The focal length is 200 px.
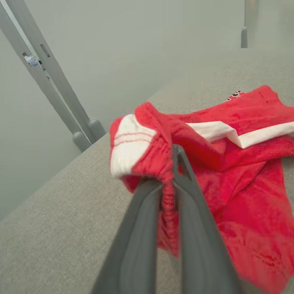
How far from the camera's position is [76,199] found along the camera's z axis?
286 millimetres

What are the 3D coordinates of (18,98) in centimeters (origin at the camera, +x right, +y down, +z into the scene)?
(-33.1, -12.6, 52.7)

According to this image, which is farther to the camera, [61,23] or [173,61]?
[173,61]

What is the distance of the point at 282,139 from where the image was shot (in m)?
0.22

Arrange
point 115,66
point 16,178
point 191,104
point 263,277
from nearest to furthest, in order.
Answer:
1. point 263,277
2. point 191,104
3. point 16,178
4. point 115,66

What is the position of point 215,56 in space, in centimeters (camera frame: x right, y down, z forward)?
(19.1, -25.1, 53.1)

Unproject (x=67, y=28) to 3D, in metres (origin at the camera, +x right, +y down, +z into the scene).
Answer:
(-0.222, -0.333, 0.560)

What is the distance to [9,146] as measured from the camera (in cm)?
54.6

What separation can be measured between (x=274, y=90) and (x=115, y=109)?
0.55 m

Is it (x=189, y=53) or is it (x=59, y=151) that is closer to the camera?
(x=59, y=151)

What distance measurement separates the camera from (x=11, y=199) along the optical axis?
1.930 ft

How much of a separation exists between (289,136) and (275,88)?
0.17 metres

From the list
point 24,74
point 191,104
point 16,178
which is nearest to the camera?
point 191,104

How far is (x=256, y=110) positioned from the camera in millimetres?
238

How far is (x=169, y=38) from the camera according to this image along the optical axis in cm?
83.9

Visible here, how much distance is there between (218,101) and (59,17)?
1.606 feet

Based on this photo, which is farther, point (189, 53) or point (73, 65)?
point (189, 53)

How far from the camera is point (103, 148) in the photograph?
36.9cm

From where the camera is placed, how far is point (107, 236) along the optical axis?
8.90 inches

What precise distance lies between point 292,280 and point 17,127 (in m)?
0.63

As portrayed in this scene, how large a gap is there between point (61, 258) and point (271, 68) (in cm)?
49.3

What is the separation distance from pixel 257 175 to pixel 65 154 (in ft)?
1.95

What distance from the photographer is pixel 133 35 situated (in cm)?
71.5
